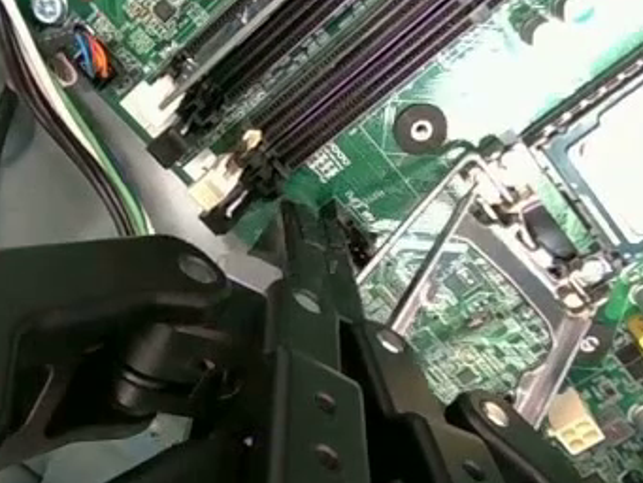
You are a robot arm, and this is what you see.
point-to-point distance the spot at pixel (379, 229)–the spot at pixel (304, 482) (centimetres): 11.3
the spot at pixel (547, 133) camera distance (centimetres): 17.4
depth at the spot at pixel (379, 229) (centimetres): 18.5
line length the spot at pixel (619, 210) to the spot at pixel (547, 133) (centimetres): 2.5
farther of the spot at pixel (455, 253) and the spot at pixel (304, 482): spot at pixel (455, 253)
